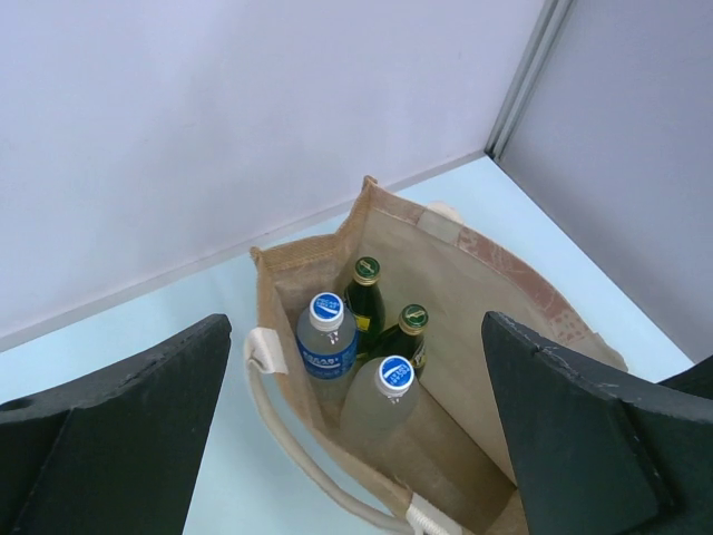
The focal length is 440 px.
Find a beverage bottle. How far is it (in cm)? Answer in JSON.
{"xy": [382, 396], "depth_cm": 37.3}
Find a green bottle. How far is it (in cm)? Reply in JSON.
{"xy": [362, 294], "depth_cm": 46.6}
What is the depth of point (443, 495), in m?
0.498
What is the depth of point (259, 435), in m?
0.521
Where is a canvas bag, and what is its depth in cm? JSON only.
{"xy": [449, 484], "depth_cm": 50.5}
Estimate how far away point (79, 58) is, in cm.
37.1
